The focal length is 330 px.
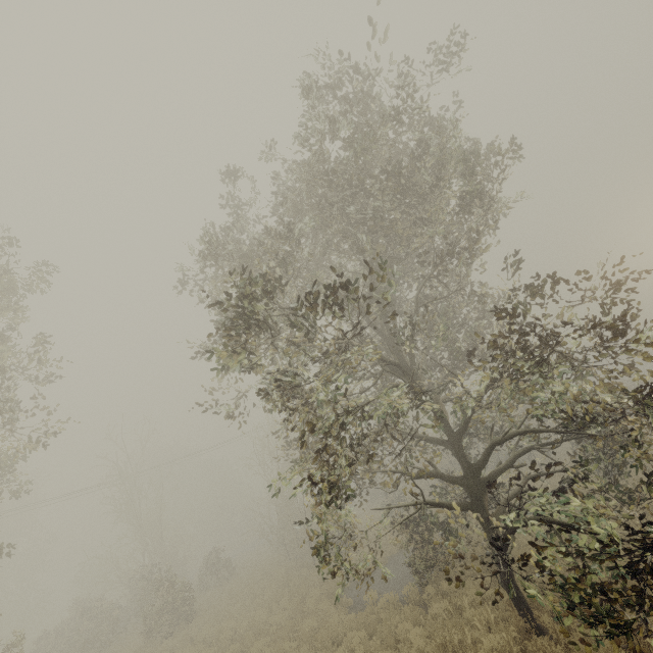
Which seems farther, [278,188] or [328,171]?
[278,188]

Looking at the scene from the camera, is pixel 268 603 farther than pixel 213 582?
No

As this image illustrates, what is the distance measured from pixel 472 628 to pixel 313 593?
31.5 ft

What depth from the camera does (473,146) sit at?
10250 mm

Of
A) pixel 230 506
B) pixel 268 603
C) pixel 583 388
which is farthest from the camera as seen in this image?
pixel 230 506

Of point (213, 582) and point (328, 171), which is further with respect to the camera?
point (213, 582)

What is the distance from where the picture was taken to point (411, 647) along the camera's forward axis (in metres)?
9.34

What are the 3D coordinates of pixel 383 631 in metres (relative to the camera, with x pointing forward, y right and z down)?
(10.04, 1.74, 9.36)

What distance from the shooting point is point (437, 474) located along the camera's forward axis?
892cm

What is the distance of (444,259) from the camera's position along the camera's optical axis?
9.41 metres

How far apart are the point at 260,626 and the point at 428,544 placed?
8.79 metres

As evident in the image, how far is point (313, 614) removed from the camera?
44.3ft

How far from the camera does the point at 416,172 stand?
8.65 m

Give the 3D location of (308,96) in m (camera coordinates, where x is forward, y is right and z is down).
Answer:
(7.72, -0.42, -5.44)

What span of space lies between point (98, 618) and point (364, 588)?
18945 millimetres

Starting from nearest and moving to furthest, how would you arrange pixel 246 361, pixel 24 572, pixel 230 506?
pixel 246 361, pixel 24 572, pixel 230 506

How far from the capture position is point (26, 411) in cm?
993

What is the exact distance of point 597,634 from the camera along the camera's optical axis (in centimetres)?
525

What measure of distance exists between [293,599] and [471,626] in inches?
387

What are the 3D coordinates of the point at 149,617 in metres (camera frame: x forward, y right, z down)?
(20.30, -11.00, 18.11)

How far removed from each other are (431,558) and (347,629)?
368 centimetres

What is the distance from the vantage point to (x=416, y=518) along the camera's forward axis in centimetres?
1188
